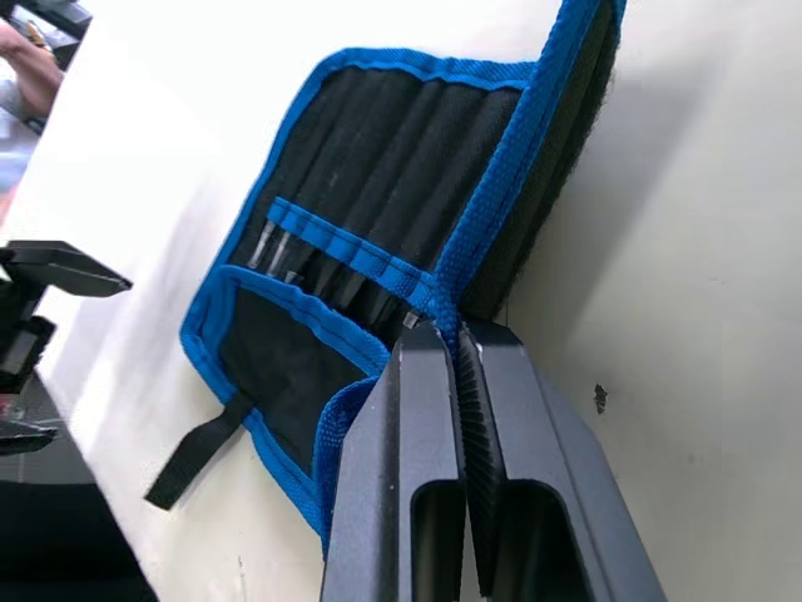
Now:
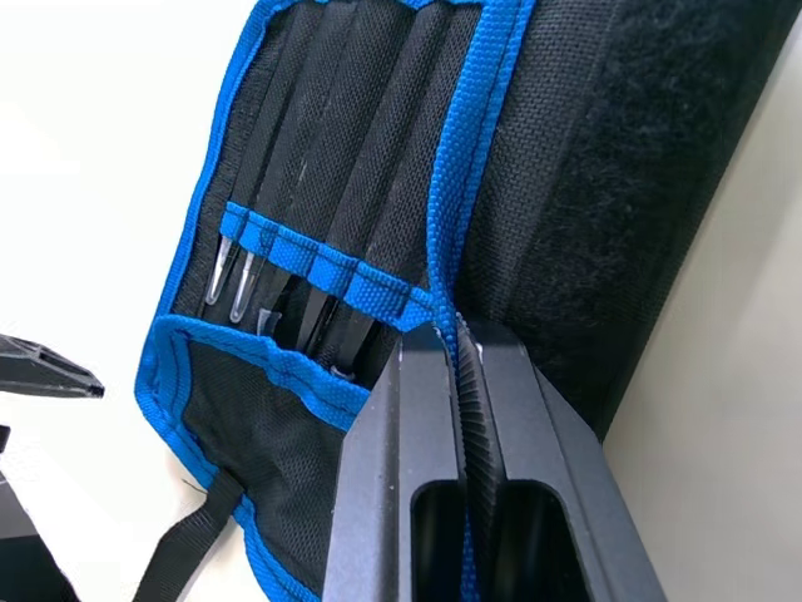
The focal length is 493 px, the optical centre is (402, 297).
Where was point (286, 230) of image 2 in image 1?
[316, 217]
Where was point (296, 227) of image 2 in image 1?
[323, 216]
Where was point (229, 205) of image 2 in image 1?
[277, 199]
